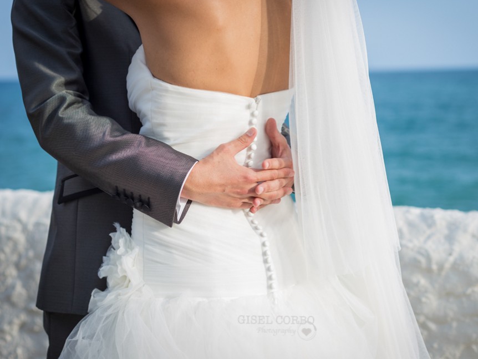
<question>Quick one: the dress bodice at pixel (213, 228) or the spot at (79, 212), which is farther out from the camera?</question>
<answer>The spot at (79, 212)</answer>
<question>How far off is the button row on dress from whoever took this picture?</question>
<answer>About 1.36 m</answer>
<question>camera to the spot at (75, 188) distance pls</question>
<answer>About 1.52 m</answer>
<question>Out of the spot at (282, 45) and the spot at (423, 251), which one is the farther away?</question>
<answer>The spot at (423, 251)</answer>
